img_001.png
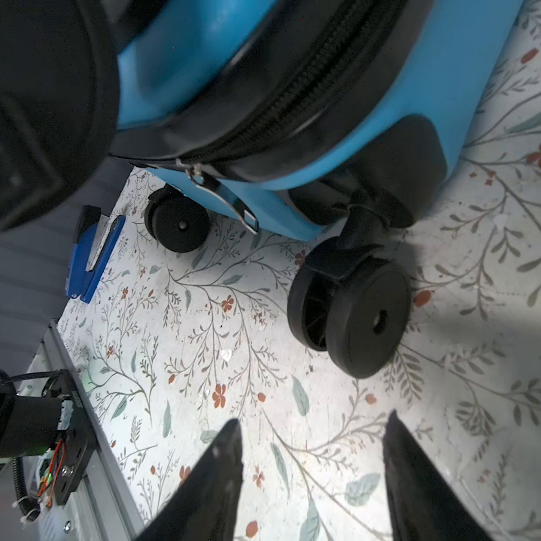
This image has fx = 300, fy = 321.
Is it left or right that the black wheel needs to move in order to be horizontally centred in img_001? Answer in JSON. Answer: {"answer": "left"}
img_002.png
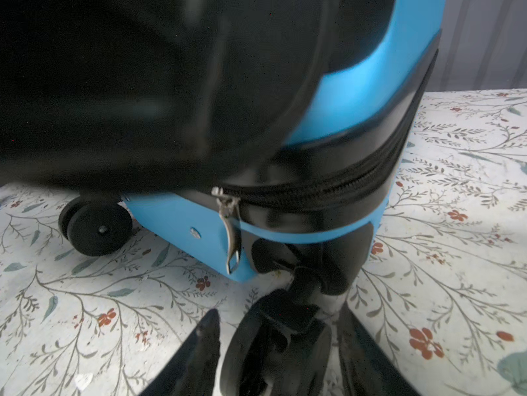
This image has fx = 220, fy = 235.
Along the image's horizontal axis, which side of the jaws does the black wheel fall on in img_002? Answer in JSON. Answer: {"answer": "left"}
